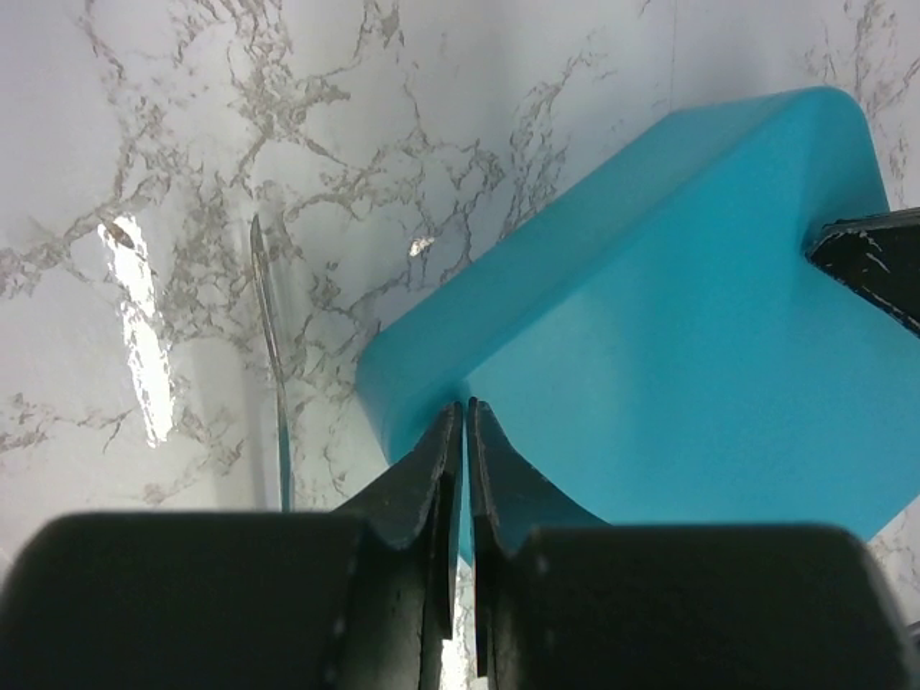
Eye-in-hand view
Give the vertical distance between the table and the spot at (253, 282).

0 millimetres

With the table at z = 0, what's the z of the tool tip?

69 millimetres

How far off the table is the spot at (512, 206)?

0 millimetres

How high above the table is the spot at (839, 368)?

65 millimetres

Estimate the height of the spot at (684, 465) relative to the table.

63 millimetres

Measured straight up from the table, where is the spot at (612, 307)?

62 millimetres

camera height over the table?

200 millimetres

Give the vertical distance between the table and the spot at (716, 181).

63 millimetres

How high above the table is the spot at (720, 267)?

64 millimetres

